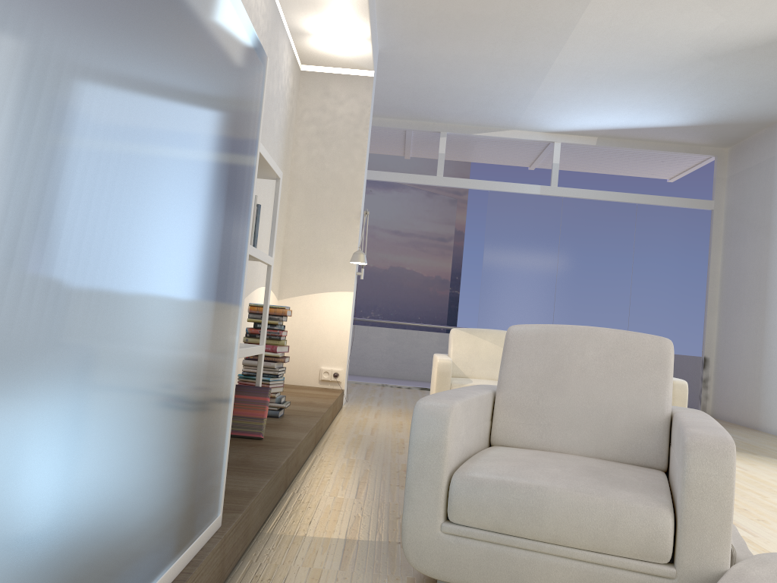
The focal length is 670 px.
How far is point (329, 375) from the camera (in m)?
6.324
